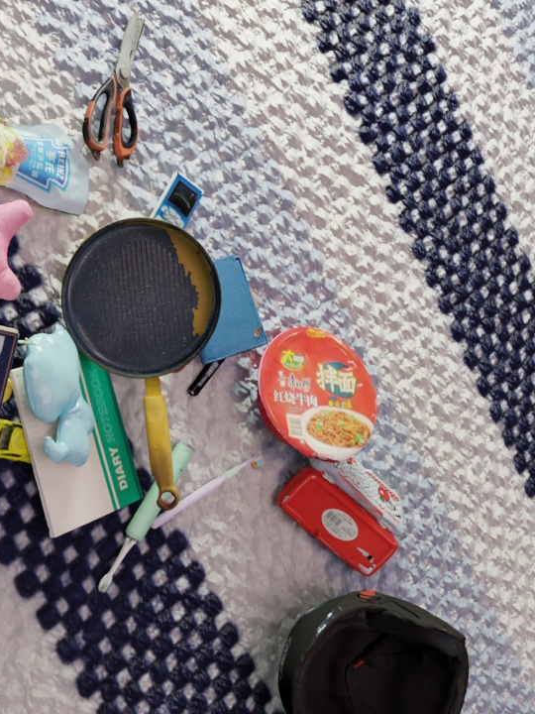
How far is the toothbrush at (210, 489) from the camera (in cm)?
123.0
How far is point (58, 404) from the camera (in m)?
1.055
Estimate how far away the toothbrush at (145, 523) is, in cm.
118.1
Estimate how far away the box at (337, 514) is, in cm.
131.0
